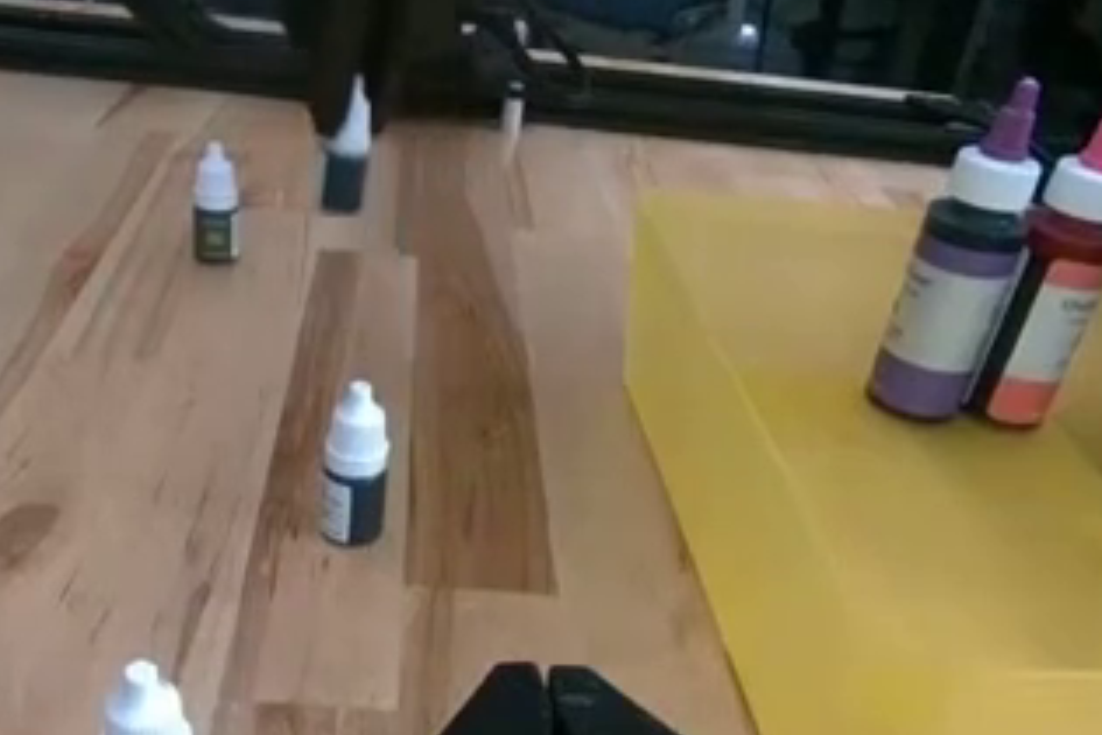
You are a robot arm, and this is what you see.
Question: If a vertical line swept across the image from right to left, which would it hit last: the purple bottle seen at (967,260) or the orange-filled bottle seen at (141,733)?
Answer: The orange-filled bottle

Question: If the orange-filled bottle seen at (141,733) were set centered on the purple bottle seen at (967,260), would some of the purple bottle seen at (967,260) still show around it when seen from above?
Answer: Yes

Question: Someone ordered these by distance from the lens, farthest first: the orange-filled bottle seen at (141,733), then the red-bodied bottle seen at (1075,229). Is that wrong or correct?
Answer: Wrong

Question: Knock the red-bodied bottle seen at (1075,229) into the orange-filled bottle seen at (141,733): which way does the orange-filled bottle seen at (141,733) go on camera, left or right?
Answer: Left

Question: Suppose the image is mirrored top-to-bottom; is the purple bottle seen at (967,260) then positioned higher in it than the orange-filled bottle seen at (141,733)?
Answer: No

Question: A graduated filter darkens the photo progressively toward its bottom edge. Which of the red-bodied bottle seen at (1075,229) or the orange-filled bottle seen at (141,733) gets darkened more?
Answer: The orange-filled bottle

